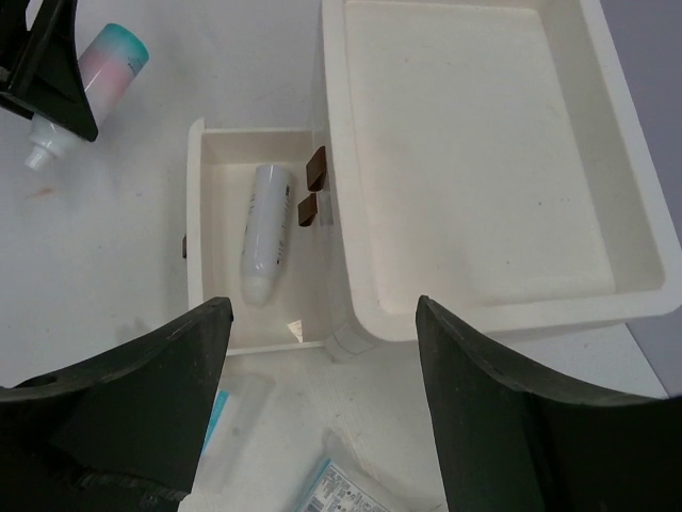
Euclidean distance, fingertips → the white tube near (x=269, y=208)?
Answer: 0.333 m
